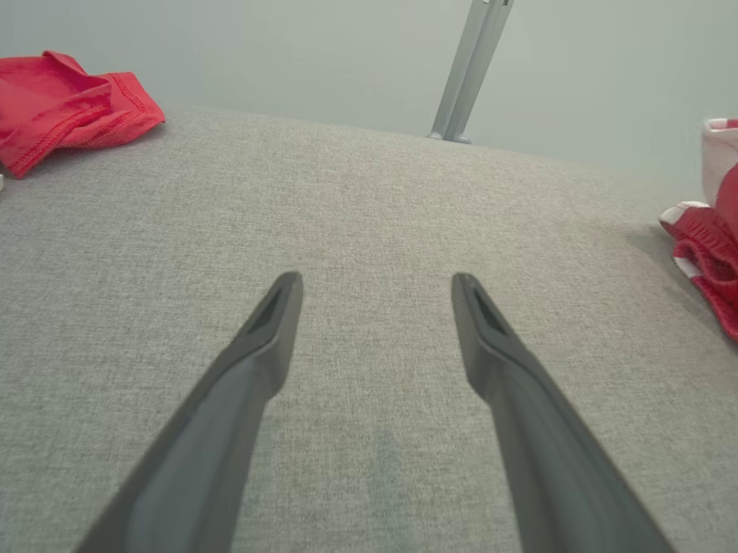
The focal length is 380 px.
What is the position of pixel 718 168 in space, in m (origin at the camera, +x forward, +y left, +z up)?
(0.239, -0.232, 0.072)

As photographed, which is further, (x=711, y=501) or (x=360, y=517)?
(x=711, y=501)

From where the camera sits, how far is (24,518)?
10.7cm

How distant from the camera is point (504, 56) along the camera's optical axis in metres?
0.636

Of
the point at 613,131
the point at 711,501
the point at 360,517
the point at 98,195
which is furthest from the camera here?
the point at 613,131

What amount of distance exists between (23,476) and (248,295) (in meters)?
0.099

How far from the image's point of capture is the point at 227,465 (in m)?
0.064

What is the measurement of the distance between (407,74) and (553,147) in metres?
0.361

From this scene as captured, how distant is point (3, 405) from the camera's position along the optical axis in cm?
12.4

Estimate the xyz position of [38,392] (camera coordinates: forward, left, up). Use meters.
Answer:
(0.130, 0.119, -0.042)

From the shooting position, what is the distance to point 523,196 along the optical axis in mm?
298

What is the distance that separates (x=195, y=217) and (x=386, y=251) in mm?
108

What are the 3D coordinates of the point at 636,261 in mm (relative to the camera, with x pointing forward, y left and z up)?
(262, -188, 11)

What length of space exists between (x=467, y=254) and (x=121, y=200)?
0.202 meters

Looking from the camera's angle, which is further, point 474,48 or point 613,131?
point 613,131

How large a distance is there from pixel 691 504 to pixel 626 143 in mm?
865

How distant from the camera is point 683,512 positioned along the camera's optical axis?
0.148m

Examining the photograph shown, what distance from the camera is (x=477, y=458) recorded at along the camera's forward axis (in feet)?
0.481

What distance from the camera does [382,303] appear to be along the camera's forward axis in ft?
0.617

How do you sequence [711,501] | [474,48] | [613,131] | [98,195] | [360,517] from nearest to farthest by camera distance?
[360,517] < [711,501] < [98,195] < [474,48] < [613,131]

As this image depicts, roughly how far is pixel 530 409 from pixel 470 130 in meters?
0.750

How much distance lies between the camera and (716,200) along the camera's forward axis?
0.246 metres

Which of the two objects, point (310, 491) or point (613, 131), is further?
point (613, 131)
